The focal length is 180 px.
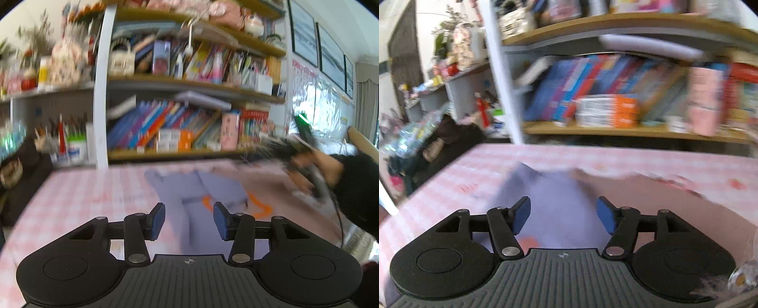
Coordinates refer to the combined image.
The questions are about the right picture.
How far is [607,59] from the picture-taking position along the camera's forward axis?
411mm

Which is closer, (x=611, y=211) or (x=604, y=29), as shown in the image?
(x=611, y=211)

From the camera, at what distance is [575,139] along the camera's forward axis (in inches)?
21.21

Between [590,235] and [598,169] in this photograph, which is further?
[598,169]

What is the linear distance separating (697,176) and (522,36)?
536mm

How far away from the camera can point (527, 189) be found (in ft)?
1.080

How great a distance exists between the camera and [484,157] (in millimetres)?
520

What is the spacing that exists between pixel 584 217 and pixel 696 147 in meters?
0.364

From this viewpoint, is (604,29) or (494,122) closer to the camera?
(604,29)

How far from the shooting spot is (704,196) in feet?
0.750

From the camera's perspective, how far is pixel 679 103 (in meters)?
0.377

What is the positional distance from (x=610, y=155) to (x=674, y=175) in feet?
0.510

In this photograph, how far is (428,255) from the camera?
0.140 feet

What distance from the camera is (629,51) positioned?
0.365m

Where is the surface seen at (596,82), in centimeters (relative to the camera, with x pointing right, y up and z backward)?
(9.3, 20.9, -45.2)

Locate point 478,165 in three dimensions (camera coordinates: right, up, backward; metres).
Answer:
(-0.248, -0.023, -0.478)

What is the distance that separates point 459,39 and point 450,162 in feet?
1.443
